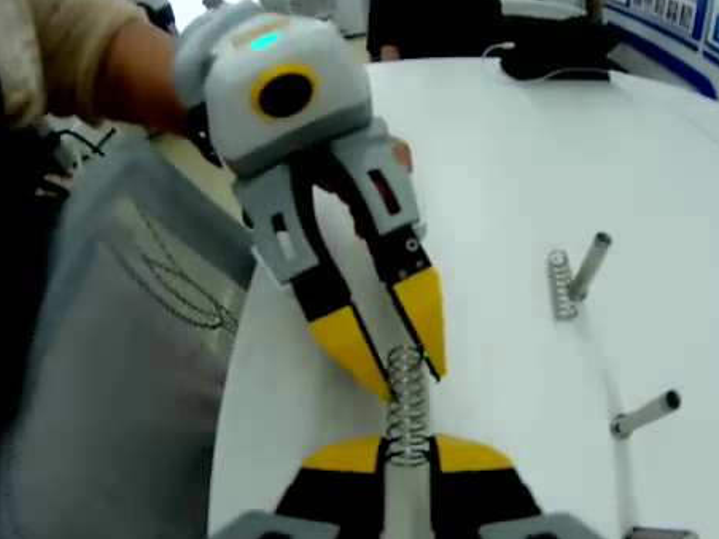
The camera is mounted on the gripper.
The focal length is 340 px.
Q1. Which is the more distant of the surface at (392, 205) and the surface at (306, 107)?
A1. the surface at (392, 205)

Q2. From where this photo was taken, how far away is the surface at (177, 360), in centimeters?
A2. approximately 28 centimetres

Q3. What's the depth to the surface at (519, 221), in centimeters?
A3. approximately 25 centimetres

